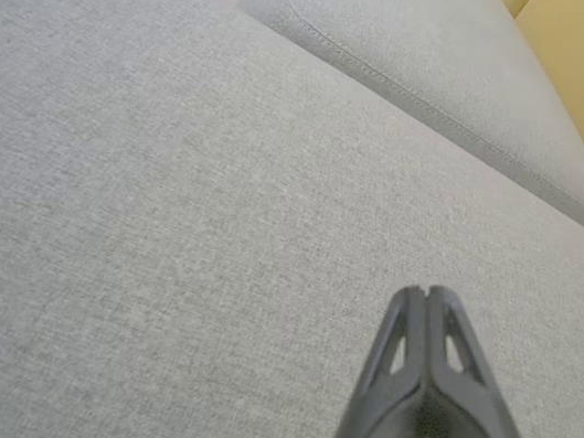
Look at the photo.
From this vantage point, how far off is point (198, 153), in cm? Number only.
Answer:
26.1
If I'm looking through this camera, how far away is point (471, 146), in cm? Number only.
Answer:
63.3
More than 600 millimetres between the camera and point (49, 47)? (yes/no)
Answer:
No.
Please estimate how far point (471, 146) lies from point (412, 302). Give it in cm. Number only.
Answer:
58.2
